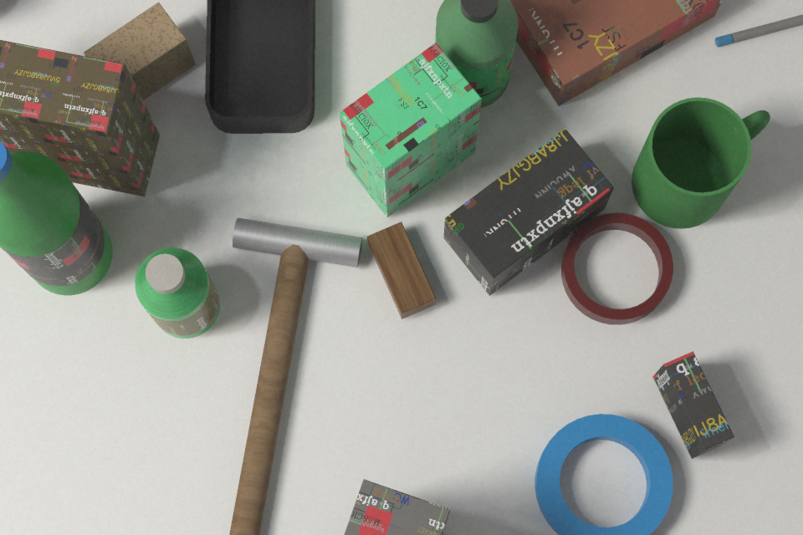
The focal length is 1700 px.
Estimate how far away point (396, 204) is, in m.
1.477
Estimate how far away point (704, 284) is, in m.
1.483
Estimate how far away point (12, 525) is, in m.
1.441
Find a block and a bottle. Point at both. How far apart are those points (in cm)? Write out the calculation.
Block: at (401, 270), depth ≈ 146.0 cm
Bottle: at (177, 292), depth ≈ 136.8 cm
Gap across the image ≈ 18.1 cm
Depth gap = 146.0 − 136.8 = 9.2 cm
Straight-line distance = √(gap across the image² + depth gap²) = √(18.1² + 9.2²) = 20.3 cm
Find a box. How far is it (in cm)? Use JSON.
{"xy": [411, 129], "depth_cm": 135.4}
